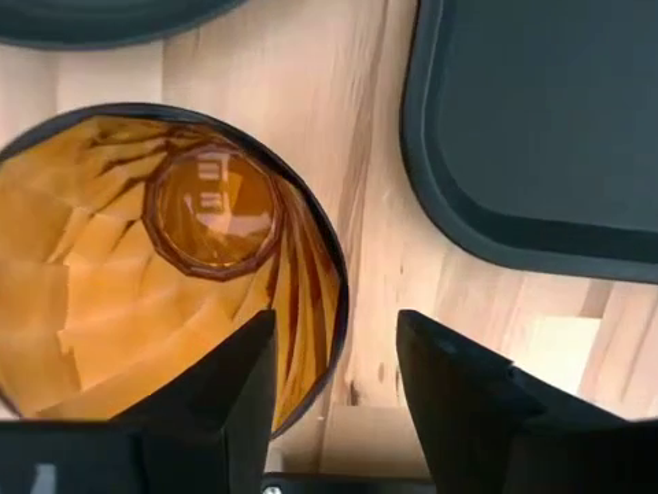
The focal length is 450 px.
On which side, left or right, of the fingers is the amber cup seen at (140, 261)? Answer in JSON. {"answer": "left"}
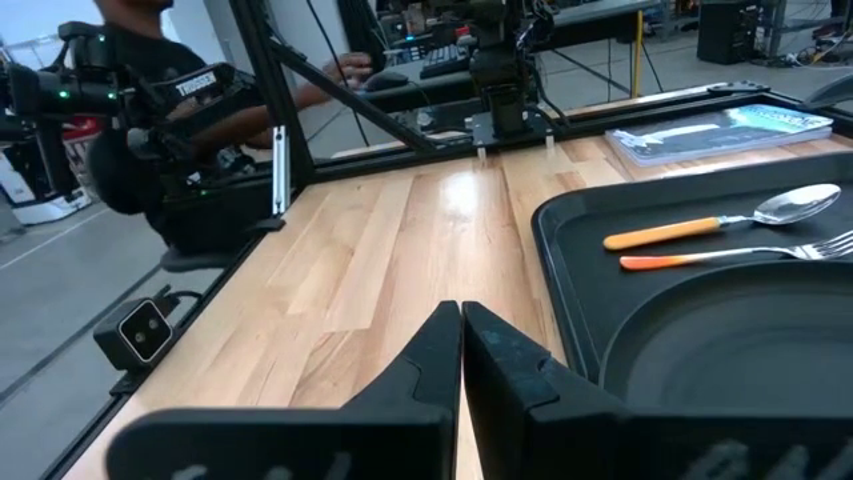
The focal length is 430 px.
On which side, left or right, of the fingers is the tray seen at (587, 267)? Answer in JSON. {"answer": "right"}
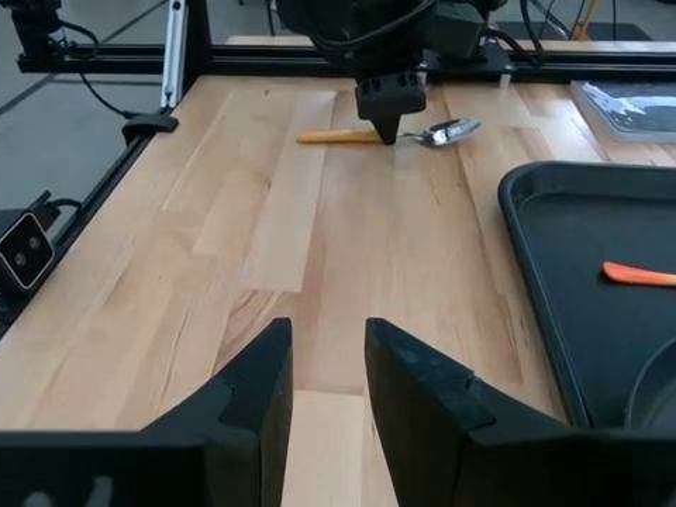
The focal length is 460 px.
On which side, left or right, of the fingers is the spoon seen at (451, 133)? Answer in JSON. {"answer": "right"}
